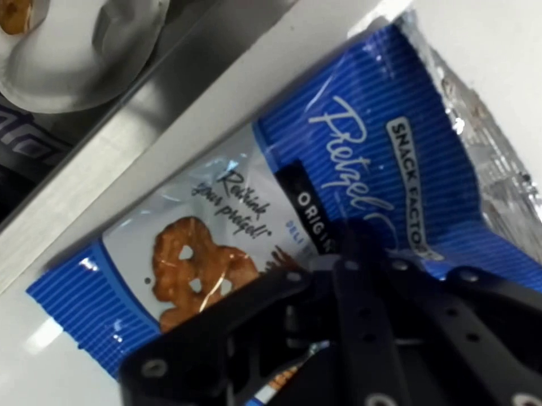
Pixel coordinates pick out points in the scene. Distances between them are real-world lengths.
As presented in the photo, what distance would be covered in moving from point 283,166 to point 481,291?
7.5 cm

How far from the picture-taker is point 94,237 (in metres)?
0.167

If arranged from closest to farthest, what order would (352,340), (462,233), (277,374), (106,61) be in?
1. (352,340)
2. (277,374)
3. (462,233)
4. (106,61)

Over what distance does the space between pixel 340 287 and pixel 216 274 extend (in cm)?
6.3

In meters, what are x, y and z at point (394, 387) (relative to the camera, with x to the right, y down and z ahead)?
(0.021, 0.032, 0.072)

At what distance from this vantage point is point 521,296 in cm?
11.0

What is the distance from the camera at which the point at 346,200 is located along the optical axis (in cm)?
15.7

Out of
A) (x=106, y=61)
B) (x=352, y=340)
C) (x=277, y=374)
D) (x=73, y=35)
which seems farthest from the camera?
(x=106, y=61)

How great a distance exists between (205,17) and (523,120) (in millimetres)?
131

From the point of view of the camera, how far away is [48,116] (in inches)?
13.87

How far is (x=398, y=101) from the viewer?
0.146 meters

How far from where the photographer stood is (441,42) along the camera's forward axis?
155 millimetres

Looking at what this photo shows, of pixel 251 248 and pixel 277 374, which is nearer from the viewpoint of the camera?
pixel 277 374

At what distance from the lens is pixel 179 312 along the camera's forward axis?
16.5cm

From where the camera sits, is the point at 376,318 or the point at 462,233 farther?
the point at 462,233

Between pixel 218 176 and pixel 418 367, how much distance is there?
0.095 metres

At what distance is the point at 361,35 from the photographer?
151 millimetres

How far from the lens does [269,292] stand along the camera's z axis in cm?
11.2

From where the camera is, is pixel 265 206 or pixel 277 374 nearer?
pixel 277 374

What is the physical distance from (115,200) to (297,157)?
0.074 meters

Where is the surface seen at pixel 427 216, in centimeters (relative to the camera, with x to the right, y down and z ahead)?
(5.8, 0.5, 15.2)

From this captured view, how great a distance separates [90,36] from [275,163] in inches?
7.05

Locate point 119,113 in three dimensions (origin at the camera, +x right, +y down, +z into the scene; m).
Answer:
(-0.055, -0.032, 0.151)
